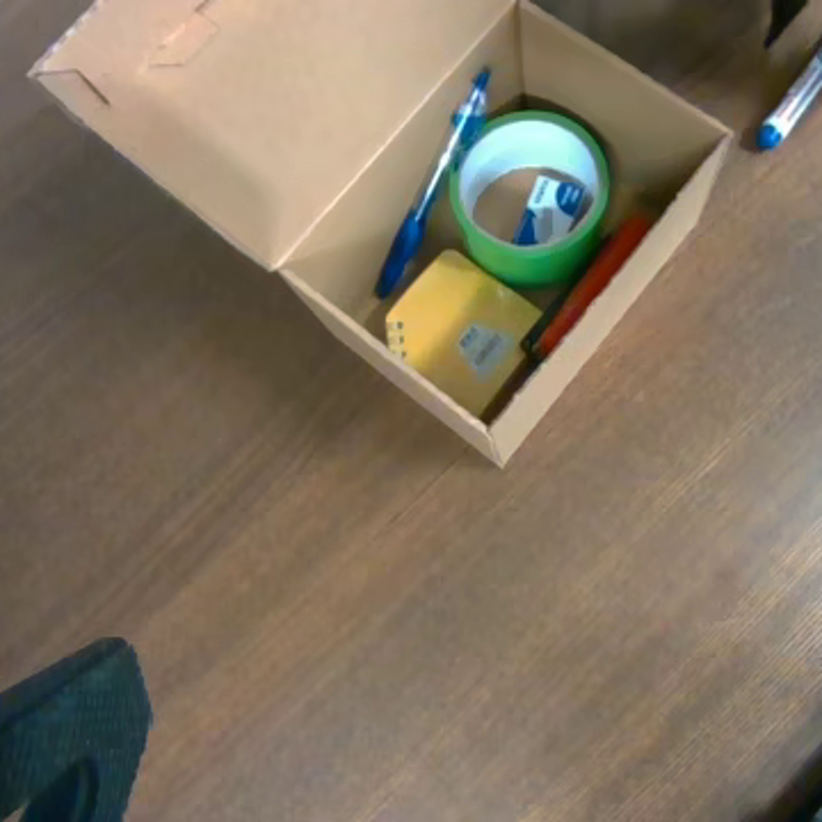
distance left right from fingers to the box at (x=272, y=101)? Roughly 12.3 cm to the left.
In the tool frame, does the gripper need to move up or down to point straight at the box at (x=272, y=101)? It's up.
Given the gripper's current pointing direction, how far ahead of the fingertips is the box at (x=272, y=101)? Approx. 33.4 cm.
